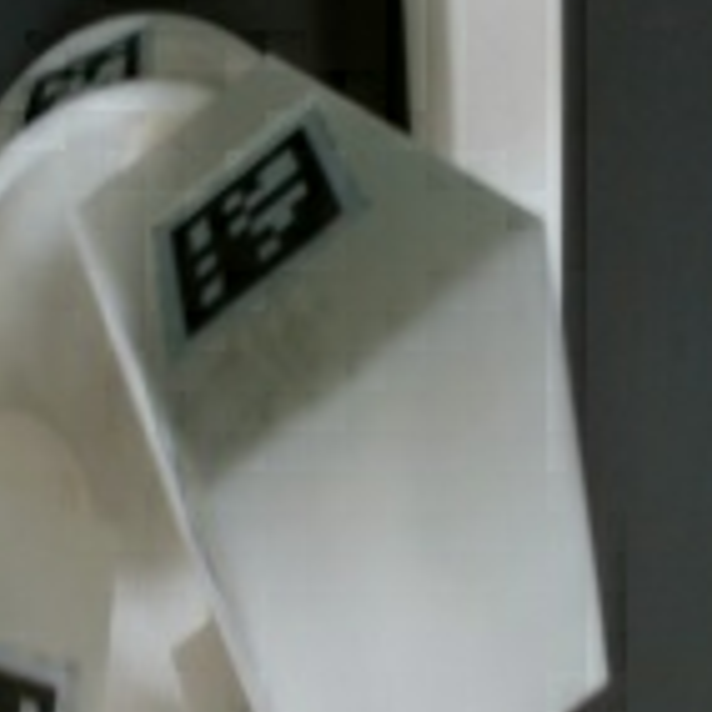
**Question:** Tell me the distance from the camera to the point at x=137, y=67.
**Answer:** 0.136 metres.

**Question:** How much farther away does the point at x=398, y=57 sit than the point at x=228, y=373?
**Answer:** 0.087 metres.

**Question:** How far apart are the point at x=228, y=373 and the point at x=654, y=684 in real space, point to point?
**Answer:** 0.181 metres.

